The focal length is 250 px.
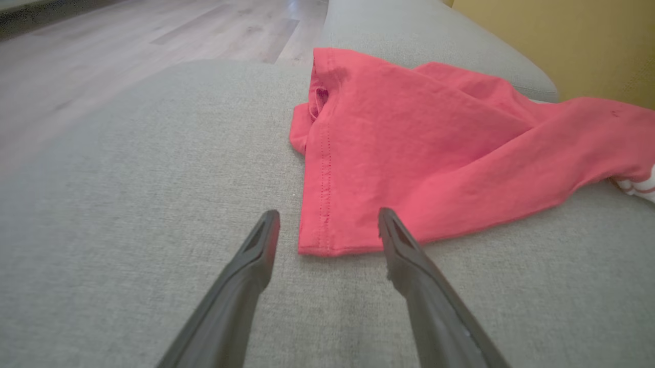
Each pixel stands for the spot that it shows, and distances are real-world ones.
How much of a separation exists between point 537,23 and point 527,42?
5.0 cm

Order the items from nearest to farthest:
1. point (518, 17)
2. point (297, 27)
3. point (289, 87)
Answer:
point (289, 87) < point (518, 17) < point (297, 27)

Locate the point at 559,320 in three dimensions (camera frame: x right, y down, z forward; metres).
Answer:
(0.127, 0.068, 0.131)

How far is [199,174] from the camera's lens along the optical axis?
179 millimetres

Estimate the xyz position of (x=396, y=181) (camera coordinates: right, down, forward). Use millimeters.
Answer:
(47, -10, 172)

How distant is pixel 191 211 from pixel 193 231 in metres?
0.02

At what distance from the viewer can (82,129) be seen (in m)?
0.22

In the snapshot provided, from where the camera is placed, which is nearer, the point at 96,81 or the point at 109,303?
the point at 109,303

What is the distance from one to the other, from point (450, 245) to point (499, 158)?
7.8cm

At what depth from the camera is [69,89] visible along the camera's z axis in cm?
94.2

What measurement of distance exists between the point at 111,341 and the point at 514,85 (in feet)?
2.34

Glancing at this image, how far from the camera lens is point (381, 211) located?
4.06 inches

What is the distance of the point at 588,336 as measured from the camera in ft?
0.41

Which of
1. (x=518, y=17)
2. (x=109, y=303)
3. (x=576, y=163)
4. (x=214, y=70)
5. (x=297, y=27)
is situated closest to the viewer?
(x=109, y=303)

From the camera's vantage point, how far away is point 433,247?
0.502 feet

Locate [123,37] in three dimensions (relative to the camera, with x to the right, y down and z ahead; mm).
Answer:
(-1175, -914, 1373)

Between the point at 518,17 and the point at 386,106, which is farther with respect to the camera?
the point at 518,17

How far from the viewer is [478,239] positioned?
0.16 m

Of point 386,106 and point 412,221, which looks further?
point 386,106

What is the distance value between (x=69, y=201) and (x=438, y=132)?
26.3 cm

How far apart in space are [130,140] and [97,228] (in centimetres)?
9.2

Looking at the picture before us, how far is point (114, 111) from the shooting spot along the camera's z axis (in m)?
0.24

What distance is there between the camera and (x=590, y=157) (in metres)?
0.19
